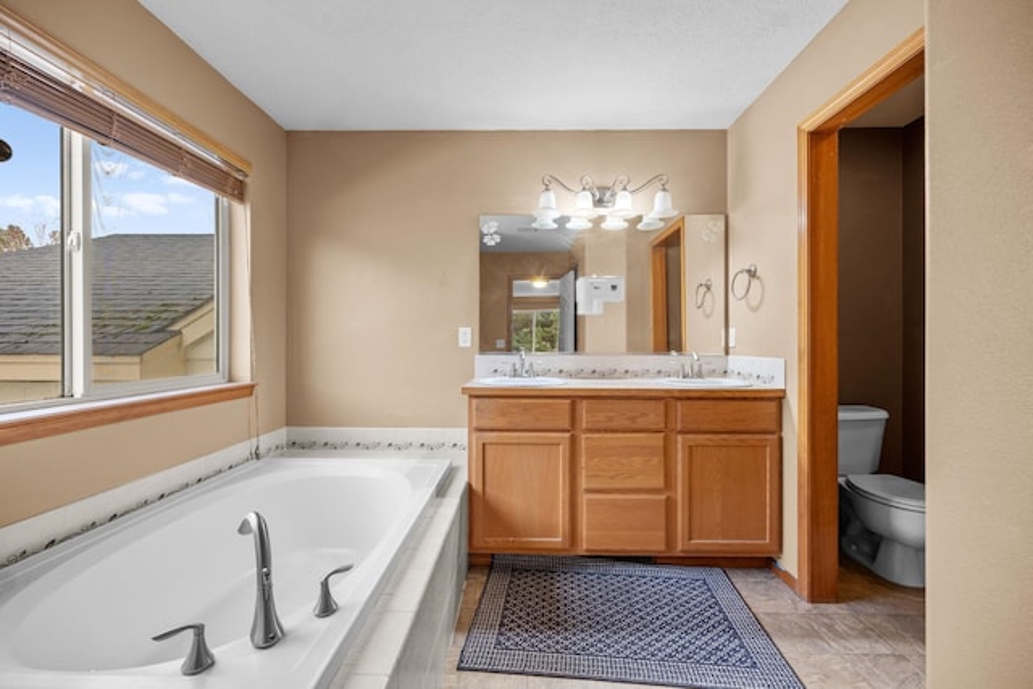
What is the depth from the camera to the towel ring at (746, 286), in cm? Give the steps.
Edges: (755, 264), (735, 300)
Real size parallel to the image plane ≈ 21.4 cm
Size in pixels = √((755 − 735)² + (300 − 264)²) = 41 px
Focal length ≈ 510 px
Depth = focal length × real size / size in pixels = 510 × 21.4 / 41 = 266.2 cm
